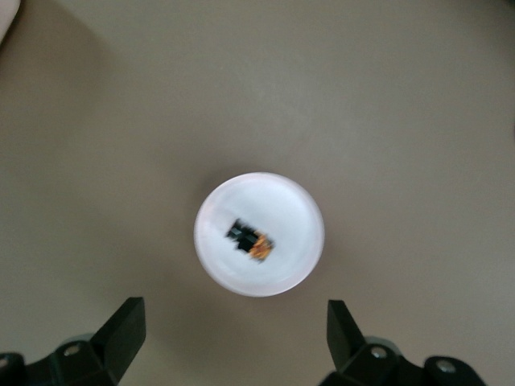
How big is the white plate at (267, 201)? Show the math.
True size ≈ 19.0 cm
Edge pixels: (195, 234), (323, 234)
Apparent size = 323 - 195 = 128 px
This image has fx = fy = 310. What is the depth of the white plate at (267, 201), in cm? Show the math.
Depth = focal length × true size / apparent size = 310 × 19.0 / 128 = 46.0 cm
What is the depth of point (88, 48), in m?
0.45
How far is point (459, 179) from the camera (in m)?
0.44
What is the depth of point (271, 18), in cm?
42.8
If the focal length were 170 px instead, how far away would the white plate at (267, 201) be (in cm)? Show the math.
Depth = focal length × true size / apparent size = 170 × 19.0 / 128 = 25.2 cm
